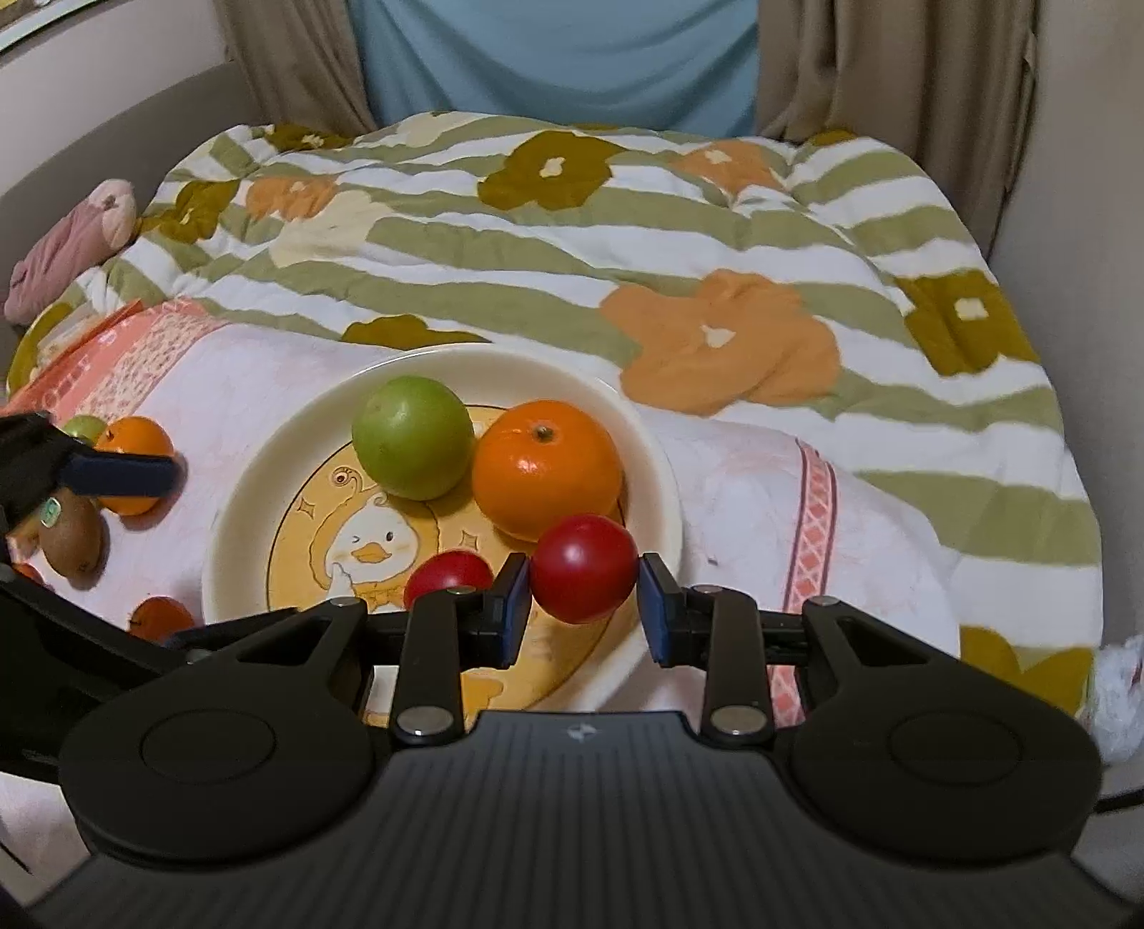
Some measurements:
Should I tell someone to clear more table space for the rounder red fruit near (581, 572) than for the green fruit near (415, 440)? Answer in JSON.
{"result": "no"}
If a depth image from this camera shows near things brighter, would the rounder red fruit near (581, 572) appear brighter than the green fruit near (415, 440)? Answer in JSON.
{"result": "yes"}
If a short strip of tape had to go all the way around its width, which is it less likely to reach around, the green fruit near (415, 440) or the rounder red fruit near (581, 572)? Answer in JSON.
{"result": "the green fruit"}
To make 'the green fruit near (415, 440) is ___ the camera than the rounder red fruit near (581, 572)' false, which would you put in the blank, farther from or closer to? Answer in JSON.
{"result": "closer to"}
